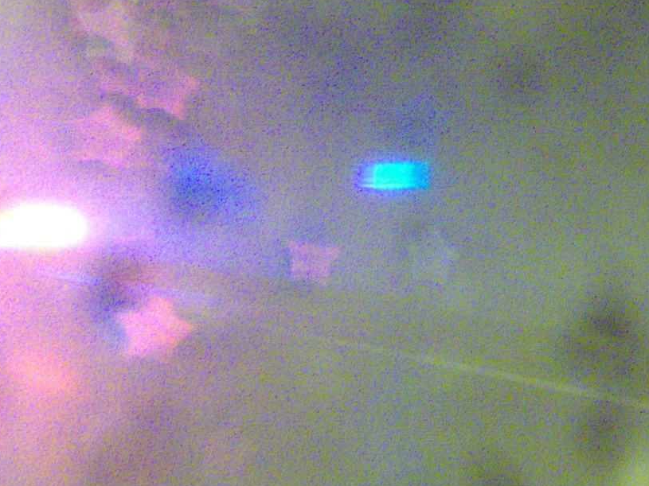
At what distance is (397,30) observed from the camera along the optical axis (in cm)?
866

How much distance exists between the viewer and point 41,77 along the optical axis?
16.5 meters

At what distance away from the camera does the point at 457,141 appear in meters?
8.19

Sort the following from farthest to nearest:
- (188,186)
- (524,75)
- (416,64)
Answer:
(188,186) → (416,64) → (524,75)

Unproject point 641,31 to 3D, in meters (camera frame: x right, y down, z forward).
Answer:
(2.71, -1.76, 6.39)

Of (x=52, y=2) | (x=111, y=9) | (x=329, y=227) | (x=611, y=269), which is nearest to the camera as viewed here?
(x=611, y=269)

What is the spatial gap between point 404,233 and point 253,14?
3.86 m

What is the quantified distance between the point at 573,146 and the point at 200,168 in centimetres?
665

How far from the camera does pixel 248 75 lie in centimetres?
1108

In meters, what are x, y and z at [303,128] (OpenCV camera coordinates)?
(-0.25, -1.42, 10.24)

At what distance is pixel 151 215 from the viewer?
1328 cm

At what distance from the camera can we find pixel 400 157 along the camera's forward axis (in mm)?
8925

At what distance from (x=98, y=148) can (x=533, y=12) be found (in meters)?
9.77

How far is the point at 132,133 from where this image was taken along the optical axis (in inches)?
544

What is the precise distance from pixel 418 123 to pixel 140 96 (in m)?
6.39

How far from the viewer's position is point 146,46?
13045mm

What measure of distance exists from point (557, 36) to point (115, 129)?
30.3ft

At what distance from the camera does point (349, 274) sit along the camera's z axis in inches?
371

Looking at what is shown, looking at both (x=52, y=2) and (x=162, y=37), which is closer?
(x=162, y=37)

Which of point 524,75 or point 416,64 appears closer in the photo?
point 524,75

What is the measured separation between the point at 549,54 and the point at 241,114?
5.25 m

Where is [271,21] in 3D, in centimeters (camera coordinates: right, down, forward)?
(-68, -277, 1032)
